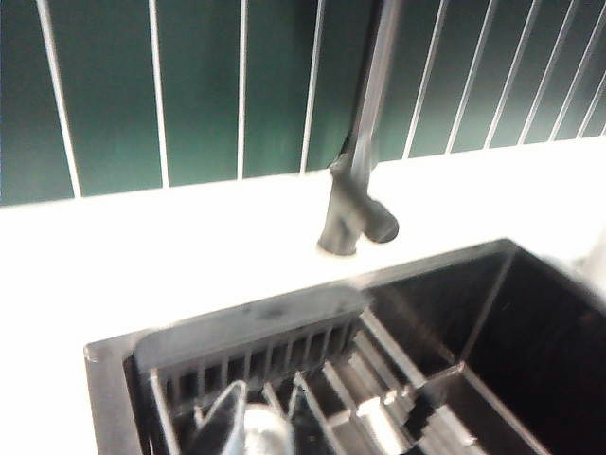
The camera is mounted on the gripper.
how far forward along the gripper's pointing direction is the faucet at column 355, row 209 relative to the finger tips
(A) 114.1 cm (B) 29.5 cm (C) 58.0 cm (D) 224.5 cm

(B) 29.5 cm

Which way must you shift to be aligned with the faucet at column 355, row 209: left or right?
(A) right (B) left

(A) right

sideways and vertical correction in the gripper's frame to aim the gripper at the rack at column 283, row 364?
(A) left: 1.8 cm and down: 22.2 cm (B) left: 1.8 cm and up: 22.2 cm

(A) left: 1.8 cm and down: 22.2 cm

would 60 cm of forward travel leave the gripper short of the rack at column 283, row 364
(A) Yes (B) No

(B) No

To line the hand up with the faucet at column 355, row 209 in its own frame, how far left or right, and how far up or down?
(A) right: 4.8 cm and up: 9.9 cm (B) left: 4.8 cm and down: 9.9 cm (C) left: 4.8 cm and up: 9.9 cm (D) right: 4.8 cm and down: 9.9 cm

(D) right: 4.8 cm and down: 9.9 cm

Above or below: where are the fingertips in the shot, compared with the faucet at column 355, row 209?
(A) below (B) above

(A) below

